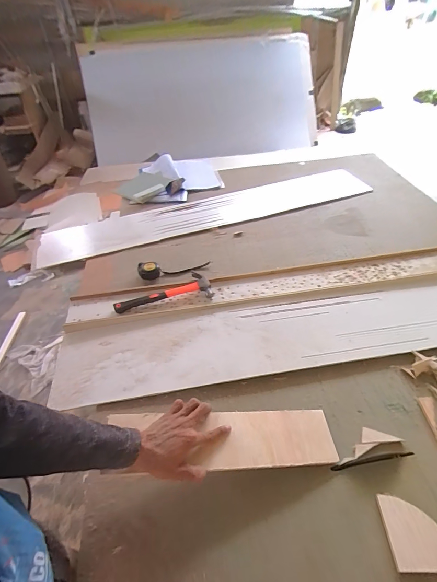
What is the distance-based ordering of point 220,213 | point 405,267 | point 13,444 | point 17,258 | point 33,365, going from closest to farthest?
point 13,444 → point 405,267 → point 220,213 → point 33,365 → point 17,258

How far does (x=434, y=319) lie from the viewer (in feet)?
2.580

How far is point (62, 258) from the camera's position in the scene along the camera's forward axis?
42.12 inches

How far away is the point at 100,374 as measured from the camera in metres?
0.729

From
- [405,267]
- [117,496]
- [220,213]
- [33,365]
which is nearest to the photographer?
[117,496]

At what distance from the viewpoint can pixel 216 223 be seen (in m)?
1.150

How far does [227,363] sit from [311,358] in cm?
19.2

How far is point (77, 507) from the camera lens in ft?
3.985

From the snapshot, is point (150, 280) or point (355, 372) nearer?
point (355, 372)

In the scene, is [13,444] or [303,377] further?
[303,377]

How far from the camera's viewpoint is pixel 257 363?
724 millimetres

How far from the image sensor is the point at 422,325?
77.7 cm

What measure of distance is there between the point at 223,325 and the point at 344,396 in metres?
0.317

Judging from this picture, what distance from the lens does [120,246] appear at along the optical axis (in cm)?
107.3

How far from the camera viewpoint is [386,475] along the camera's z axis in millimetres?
563

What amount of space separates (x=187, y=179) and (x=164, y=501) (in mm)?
1139

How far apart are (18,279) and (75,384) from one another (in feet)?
5.672

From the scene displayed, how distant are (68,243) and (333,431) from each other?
0.980 metres

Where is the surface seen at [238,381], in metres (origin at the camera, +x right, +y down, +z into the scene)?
(0.044, 0.200, 0.713)

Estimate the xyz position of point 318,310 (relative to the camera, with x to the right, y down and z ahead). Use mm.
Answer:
(259, 51, 830)

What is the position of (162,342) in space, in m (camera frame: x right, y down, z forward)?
(-0.137, 0.127, 0.781)

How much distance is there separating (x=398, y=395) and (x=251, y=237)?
24.89 inches

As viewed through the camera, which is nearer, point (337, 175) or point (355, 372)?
point (355, 372)
